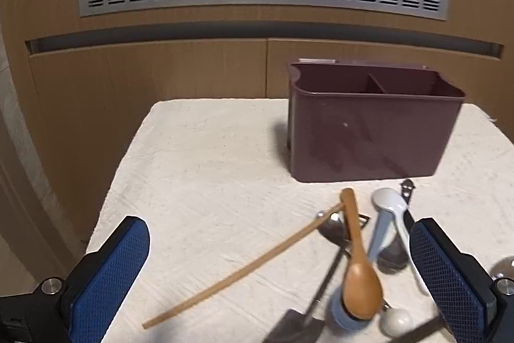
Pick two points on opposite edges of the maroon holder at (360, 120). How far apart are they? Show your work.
Actual size ≈ 13.1 cm
Opposite edges: (375, 179), (377, 64)
Size in pixels = √((377 − 375)² + (179 − 64)²) = 115 px
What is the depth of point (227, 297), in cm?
20.8
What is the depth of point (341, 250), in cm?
25.0
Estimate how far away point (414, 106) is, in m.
0.284
